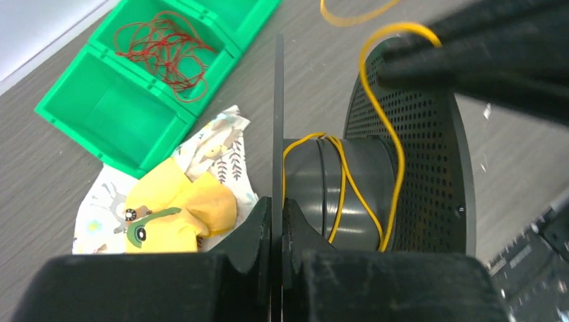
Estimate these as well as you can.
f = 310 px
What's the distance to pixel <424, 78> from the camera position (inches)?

4.0

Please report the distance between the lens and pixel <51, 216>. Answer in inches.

18.4

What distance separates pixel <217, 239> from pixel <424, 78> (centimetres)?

38.7

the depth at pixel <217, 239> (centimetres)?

43.3

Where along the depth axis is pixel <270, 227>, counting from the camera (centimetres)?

10.1

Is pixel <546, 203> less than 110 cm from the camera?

Yes

